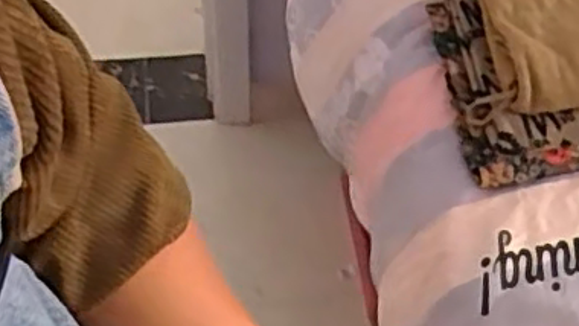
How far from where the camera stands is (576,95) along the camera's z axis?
0.731 m

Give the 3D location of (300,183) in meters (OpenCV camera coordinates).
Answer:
(0.022, 0.037, 1.573)

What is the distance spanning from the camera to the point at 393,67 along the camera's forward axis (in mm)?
895

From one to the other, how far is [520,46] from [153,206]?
0.420m

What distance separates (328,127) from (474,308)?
0.341 metres

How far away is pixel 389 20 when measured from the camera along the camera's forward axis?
908 millimetres

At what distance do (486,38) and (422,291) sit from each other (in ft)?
0.790

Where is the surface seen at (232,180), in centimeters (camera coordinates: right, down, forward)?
(-10.3, 3.2, 161.6)

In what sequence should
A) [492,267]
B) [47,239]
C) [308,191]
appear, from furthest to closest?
[308,191]
[492,267]
[47,239]

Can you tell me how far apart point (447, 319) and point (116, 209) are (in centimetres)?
40.2

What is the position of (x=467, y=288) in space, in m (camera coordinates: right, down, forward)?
(0.154, 0.109, 0.747)

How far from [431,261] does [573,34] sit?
0.240m

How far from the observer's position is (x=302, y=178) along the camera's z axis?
5.148ft

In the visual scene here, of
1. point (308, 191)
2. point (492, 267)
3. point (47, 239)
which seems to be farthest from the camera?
point (308, 191)

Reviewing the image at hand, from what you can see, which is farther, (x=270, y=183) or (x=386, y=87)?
(x=270, y=183)

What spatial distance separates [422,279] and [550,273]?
0.396ft

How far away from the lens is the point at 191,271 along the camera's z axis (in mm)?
467

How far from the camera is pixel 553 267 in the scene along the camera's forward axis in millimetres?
742

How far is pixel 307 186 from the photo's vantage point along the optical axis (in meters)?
1.566

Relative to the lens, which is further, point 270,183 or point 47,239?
point 270,183

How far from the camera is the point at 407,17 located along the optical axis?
889 mm

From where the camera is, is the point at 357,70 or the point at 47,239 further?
the point at 357,70

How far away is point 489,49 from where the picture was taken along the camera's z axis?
2.543 ft
